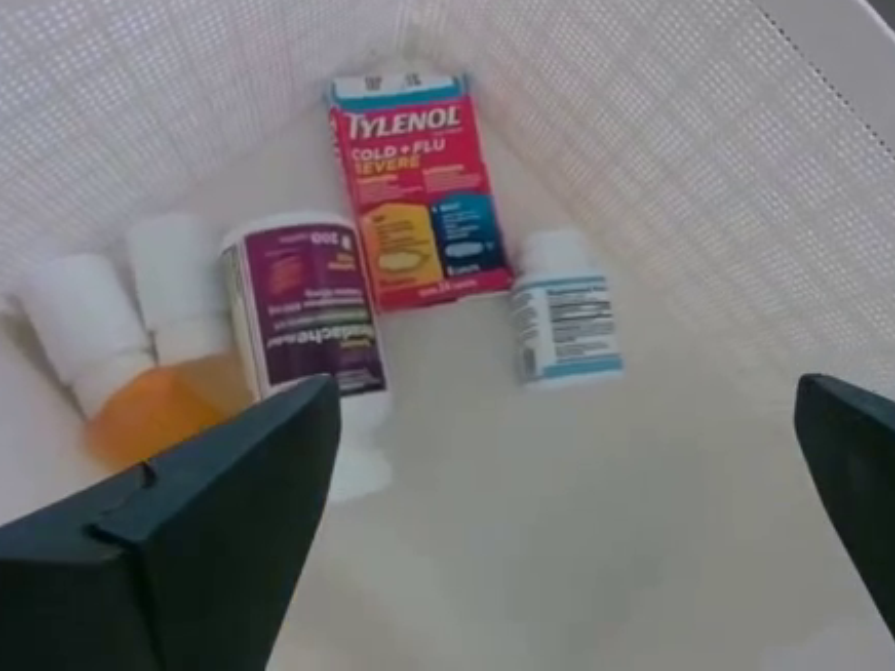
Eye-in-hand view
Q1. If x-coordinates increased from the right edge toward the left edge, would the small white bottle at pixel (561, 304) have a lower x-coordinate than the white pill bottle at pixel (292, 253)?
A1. yes

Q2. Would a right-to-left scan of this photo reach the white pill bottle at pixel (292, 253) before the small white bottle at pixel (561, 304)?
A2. no

